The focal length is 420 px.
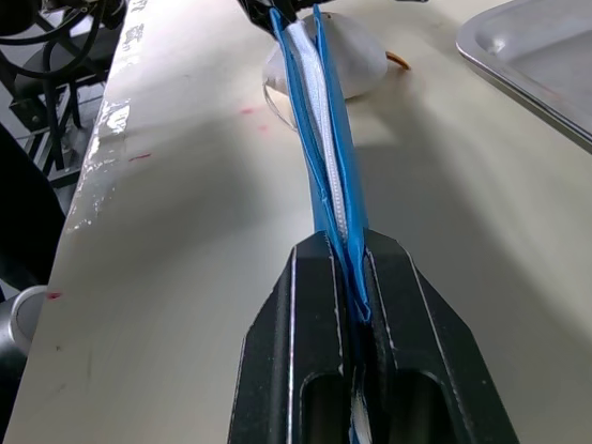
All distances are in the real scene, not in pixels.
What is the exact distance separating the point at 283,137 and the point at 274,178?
0.127 feet

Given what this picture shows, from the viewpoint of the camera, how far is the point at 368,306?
0.229ft

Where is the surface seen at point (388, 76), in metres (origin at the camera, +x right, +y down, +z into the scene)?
(0.061, -0.096, 0.275)

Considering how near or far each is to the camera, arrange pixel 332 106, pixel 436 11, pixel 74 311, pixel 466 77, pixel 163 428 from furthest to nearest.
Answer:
pixel 436 11
pixel 466 77
pixel 74 311
pixel 163 428
pixel 332 106

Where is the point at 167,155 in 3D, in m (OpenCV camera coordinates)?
(-0.085, -0.044, 0.278)

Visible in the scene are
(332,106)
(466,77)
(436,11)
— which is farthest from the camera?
(436,11)

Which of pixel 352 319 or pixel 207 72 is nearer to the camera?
pixel 352 319

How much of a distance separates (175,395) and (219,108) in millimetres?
211

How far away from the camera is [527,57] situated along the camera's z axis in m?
0.251

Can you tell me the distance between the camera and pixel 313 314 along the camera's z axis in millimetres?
66

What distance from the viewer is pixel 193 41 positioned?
0.424 meters

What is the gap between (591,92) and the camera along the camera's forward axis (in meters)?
0.215

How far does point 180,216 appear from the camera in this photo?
0.751ft

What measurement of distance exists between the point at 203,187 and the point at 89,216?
7.3 centimetres

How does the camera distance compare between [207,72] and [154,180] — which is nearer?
[154,180]

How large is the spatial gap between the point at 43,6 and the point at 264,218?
9.13 inches

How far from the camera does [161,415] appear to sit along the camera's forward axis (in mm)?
154

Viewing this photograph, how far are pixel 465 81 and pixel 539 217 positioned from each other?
0.117m

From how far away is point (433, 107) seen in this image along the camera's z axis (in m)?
0.241

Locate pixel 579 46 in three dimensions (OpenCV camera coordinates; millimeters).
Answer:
(174, -108, 251)

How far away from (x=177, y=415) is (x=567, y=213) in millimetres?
171

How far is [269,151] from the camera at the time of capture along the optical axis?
0.252 meters
